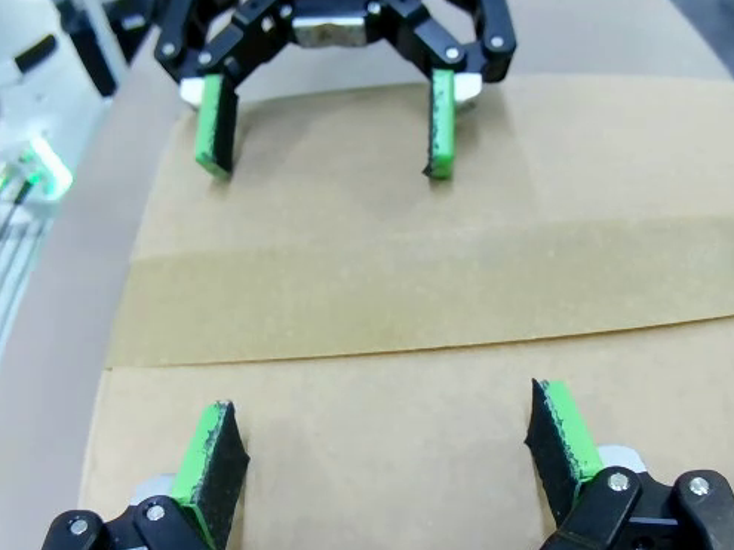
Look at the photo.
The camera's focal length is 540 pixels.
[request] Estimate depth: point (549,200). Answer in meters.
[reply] 0.204 m
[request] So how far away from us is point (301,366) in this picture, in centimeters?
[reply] 17.3 cm
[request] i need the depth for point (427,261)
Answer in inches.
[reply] 7.6 in
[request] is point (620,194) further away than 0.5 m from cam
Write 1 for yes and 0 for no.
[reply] 0
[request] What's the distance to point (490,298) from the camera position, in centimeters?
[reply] 18.1 cm
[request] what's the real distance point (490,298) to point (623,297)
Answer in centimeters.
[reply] 4.8 cm
